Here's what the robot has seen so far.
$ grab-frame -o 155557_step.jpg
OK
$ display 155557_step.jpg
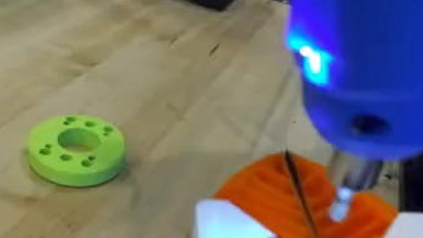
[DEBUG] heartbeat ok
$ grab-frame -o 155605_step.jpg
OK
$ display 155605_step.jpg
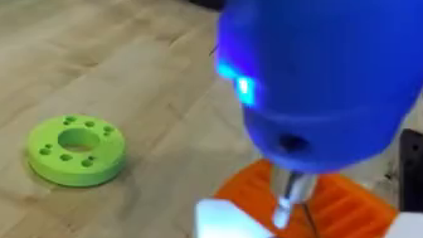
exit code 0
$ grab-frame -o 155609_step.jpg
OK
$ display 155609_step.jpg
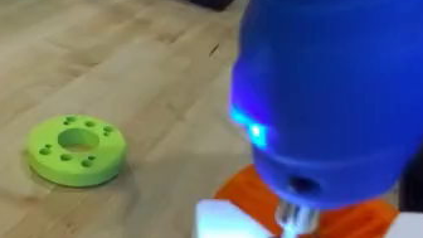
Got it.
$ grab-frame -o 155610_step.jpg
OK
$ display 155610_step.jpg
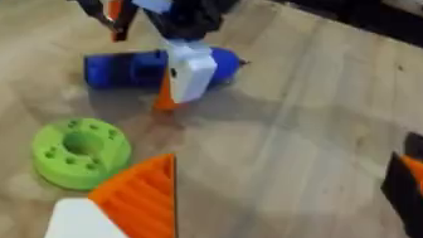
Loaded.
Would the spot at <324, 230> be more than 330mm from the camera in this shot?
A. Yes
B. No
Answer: A
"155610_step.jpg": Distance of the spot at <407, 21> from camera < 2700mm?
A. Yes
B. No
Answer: A
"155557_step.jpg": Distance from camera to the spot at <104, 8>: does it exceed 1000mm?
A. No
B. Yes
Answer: A
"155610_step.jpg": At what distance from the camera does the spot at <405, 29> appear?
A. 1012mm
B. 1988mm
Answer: B
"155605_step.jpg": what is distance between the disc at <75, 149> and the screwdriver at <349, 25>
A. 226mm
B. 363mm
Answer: B
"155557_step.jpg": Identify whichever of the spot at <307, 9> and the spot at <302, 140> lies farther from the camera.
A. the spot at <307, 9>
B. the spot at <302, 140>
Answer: B
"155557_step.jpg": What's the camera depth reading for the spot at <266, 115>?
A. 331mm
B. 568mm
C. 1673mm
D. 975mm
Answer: B
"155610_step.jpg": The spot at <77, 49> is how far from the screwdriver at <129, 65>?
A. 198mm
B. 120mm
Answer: B
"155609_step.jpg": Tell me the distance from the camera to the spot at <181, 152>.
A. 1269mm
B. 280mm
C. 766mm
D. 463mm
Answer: D
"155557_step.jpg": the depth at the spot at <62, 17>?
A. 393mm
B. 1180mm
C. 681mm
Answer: C
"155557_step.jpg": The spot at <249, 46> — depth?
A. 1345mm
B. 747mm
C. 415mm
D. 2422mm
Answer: B
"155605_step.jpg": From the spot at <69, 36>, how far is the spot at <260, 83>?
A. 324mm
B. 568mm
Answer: B
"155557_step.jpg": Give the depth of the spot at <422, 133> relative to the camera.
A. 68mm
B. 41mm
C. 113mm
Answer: C
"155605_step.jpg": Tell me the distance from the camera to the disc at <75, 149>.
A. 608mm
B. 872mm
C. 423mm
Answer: C
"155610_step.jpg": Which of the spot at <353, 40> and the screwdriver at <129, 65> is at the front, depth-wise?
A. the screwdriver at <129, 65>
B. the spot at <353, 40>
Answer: A
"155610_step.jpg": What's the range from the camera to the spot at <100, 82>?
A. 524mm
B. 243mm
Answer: A
